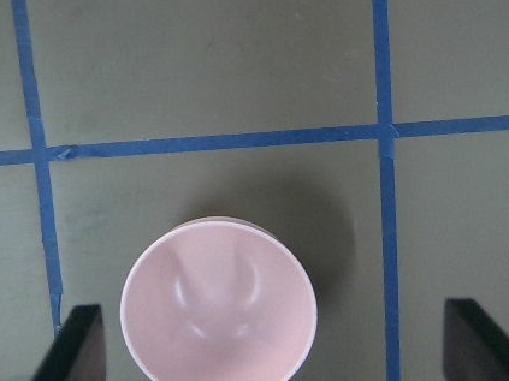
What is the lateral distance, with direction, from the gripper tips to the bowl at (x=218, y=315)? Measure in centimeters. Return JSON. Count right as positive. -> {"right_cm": -2.1}
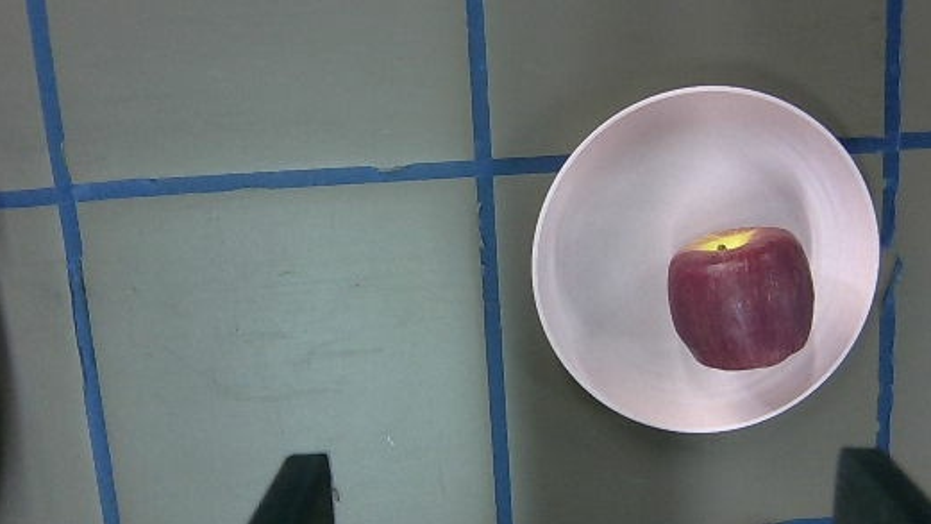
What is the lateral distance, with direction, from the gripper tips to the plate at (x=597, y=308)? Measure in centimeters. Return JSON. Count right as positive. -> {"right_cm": 2.6}
